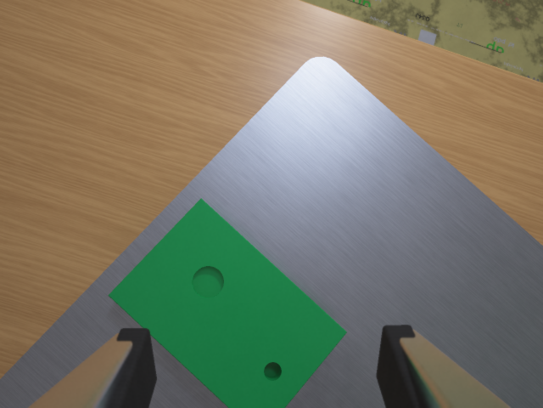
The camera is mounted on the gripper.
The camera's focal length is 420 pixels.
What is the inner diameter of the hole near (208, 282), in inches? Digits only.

0.8

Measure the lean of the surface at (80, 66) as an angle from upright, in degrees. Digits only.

90

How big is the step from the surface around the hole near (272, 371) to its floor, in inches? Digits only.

0.4

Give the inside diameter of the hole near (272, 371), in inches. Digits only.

0.4

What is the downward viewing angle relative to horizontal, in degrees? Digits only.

80

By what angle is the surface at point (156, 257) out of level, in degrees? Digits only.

0

